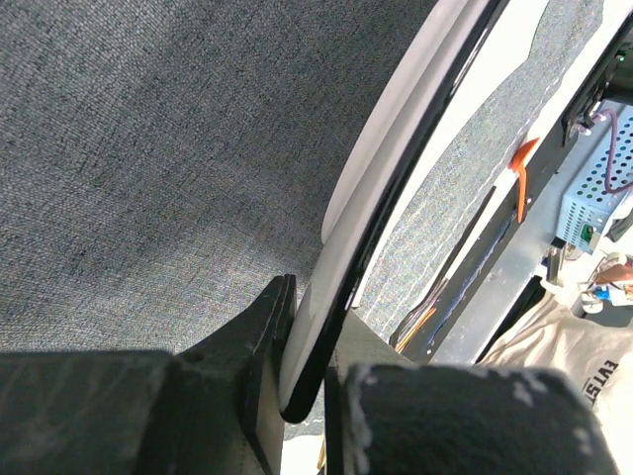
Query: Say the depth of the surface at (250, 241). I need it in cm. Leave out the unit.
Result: 17.9
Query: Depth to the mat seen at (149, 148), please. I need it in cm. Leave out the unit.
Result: 12.5
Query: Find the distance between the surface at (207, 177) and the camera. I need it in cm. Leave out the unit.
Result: 14.6
